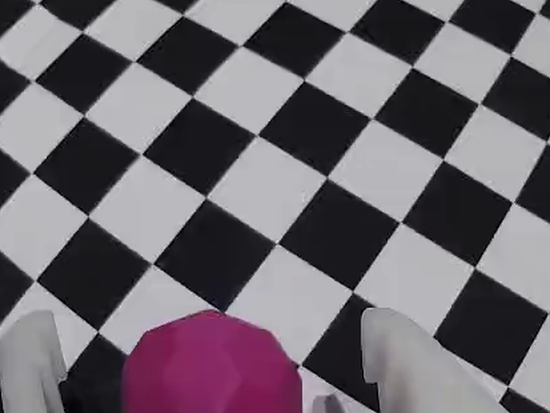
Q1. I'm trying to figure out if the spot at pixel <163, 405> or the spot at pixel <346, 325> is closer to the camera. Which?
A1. spot at pixel <163, 405>

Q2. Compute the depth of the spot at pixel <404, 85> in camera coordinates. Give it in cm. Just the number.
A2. 18.2

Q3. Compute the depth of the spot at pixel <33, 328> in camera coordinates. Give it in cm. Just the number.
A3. 11.4

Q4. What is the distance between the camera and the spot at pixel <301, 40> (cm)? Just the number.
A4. 18.9

